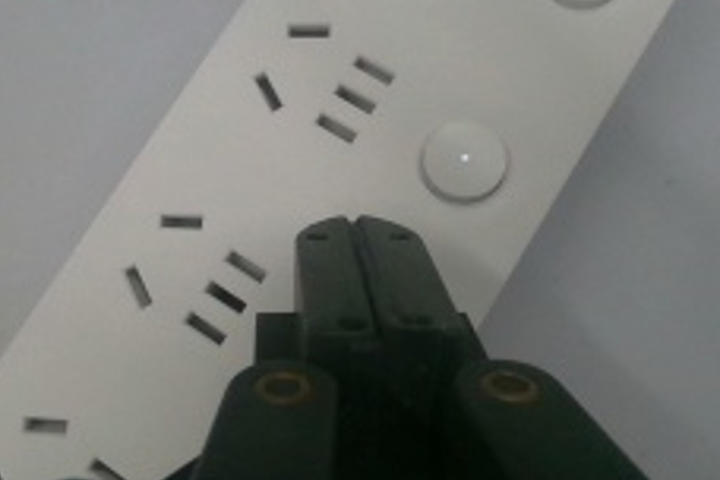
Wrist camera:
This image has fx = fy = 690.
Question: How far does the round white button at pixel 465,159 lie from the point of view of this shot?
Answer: ~11.7 cm.

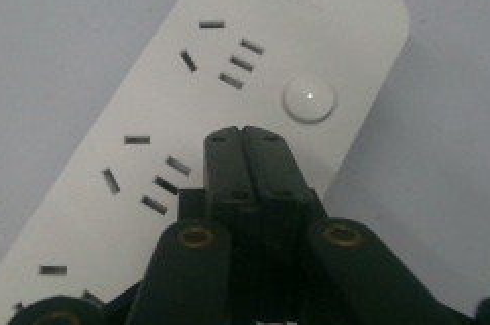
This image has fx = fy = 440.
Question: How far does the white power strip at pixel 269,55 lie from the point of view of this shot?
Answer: ~13.1 cm.

